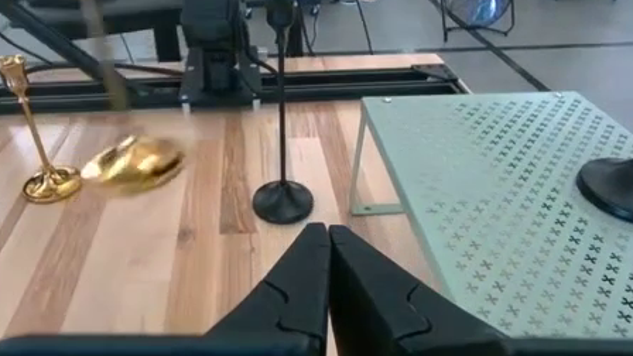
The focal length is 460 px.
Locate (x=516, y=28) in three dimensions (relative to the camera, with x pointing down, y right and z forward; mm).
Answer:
(-1093, 1456, 3421)

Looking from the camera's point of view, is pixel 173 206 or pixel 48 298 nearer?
pixel 48 298

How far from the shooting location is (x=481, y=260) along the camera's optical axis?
275mm

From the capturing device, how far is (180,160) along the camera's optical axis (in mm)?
574

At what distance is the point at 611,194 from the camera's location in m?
0.32

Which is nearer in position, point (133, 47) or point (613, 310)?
point (613, 310)

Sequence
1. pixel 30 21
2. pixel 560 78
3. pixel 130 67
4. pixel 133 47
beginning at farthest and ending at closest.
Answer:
pixel 560 78
pixel 133 47
pixel 130 67
pixel 30 21

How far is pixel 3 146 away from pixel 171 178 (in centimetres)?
25.3

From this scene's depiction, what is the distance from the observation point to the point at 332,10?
3638 millimetres

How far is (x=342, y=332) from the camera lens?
8.7 centimetres

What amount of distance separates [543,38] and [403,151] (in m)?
3.42

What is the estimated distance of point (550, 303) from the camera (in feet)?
0.83

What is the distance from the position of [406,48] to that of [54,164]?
2822mm

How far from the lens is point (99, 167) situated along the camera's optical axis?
0.56 metres

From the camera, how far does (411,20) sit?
11.508 feet

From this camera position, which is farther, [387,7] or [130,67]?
[387,7]

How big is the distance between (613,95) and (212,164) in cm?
273.9

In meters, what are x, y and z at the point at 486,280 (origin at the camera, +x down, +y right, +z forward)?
(0.057, 0.094, 0.263)

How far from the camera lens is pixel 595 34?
3.37 metres

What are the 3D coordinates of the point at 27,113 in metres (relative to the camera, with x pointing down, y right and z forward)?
(-0.070, -0.316, 0.476)

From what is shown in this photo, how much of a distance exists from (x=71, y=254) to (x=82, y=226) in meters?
0.04

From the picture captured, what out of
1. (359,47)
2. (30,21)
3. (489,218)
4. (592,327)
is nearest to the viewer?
(592,327)

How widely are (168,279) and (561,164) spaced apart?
34.6 cm
